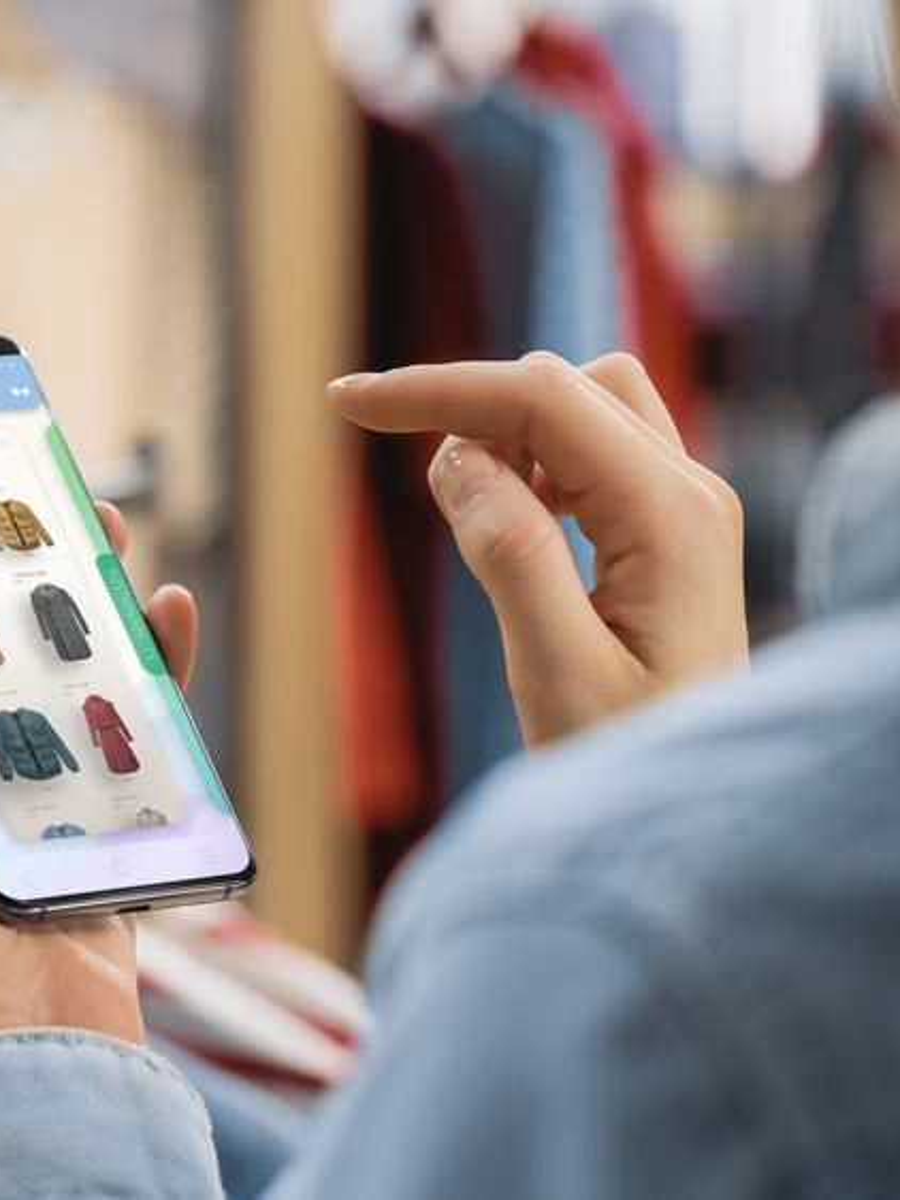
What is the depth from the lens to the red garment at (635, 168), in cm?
194.4
